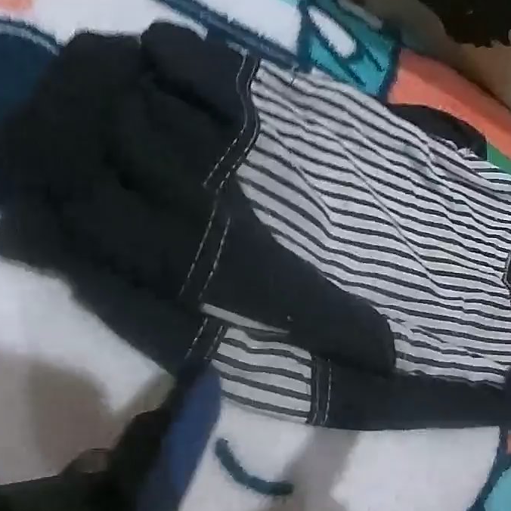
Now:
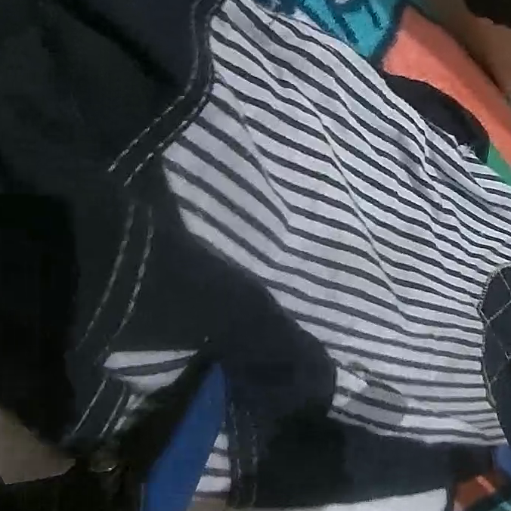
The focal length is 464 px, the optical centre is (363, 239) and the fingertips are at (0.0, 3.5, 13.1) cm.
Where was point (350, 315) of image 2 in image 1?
[390, 282]
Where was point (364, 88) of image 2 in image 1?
[372, 116]
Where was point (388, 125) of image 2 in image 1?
[395, 141]
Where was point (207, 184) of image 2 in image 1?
[269, 191]
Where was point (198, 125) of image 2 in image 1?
[255, 150]
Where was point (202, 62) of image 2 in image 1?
[249, 112]
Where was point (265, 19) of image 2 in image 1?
[288, 78]
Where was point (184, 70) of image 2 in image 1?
[240, 120]
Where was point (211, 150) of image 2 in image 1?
[268, 167]
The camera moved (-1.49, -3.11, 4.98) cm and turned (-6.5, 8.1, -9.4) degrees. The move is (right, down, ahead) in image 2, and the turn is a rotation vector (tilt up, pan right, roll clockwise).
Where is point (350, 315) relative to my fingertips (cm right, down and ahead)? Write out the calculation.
In image 1: (390, 282)
Lens distortion: small
Corrected for the turn = (390, 282) rotated by (6.5, -8.1, 9.4) degrees = (321, 228)
Disparity in y = 228 - 315 = -87 px
Pixels from centre = 228 - 239 = -11 px
Depth = (focal length * move down - pixels from centre * move ahead) / disparity = (464 * (-3.11) - (-11) * 4.98) / (-87) = (-1443.04 - (-54.78)) / (-87) = -1388.26 / (-87) = 16.0 cm
Right of the camera = (x - centre x) * depth / focal length = (350 - 363) * 16.0 / 464 = -0.4 cm
Down from the camera = (y - centre y) * depth / focal length = (315 - 239) * 16.0 / 464 = 2.6 cm
Offset = (right, down, depth) - fingertips = (-0.4, 2.6, 16.0) - (0.0, 3.5, 13.1) = (-0.4, -0.9, 2.9) cm
Between the fingers? no
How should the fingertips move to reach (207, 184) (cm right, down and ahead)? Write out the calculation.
In image 1: (269, 191)
Lens distortion: small
Corrected for the turn = (269, 191) rotated by (6.5, -8.1, 9.4) degrees = (210, 113)
Disparity in y = 113 - 184 = -71 px
Pixels from centre = 113 - 239 = -126 px
Depth = (focal length * move down - pixels from centre * move ahead) / disparity = (464 * (-3.11) - (-126) * 4.98) / (-71) = (-1443.04 - (-627.48)) / (-71) = -815.56 / (-71) = 11.5 cm
Right of the camera ~ -4.1 cm
Down from the camera ~ -1.4 cm
Offset = (right, down, depth) - fingertips = (-4.1, -1.4, 11.5) - (0.0, 3.5, 13.1) = (-4.1, -4.9, -1.6) cm
Between the fingers? no
